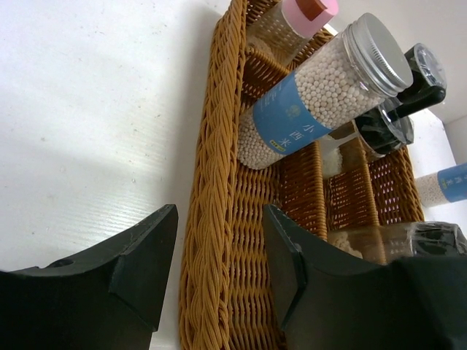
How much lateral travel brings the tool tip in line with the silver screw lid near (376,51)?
9 centimetres to the right

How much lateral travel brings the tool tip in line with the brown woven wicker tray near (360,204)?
15 centimetres to the right

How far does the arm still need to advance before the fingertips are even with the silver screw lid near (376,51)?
9 centimetres

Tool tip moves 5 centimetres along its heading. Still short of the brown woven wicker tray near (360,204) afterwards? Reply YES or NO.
YES

